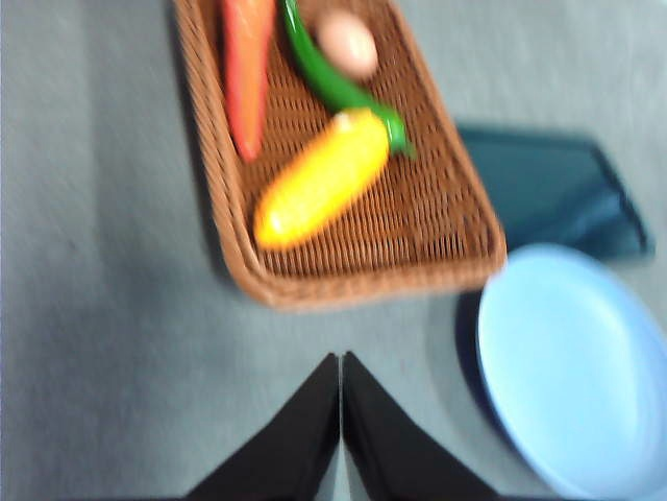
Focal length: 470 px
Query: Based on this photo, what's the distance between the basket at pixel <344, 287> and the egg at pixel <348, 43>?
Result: approx. 0.237 meters
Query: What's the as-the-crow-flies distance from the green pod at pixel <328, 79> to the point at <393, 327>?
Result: approx. 0.204 meters
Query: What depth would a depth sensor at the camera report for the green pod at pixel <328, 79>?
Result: approx. 0.385 meters
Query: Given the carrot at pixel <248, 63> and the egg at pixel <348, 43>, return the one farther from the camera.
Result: the egg
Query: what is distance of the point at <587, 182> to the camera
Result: approx. 0.519 meters
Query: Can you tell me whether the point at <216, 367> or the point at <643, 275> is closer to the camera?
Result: the point at <216, 367>
